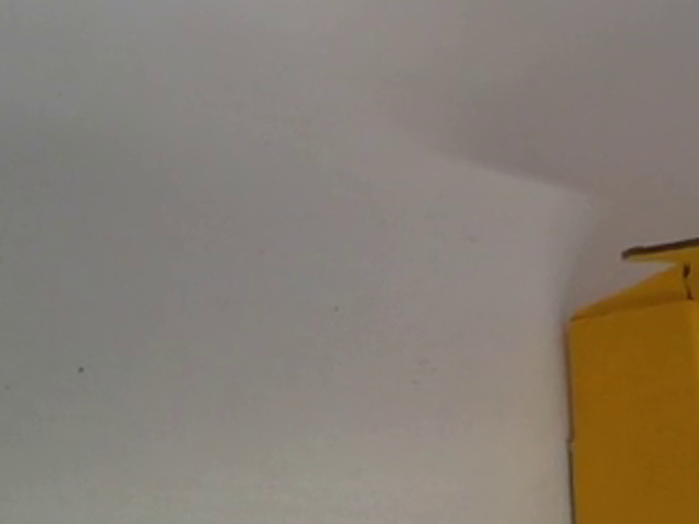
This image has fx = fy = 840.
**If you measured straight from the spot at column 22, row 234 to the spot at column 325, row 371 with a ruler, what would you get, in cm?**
7.1 cm

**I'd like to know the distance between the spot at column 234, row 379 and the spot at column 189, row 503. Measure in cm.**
2.7 cm

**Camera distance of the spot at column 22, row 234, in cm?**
17.2 cm

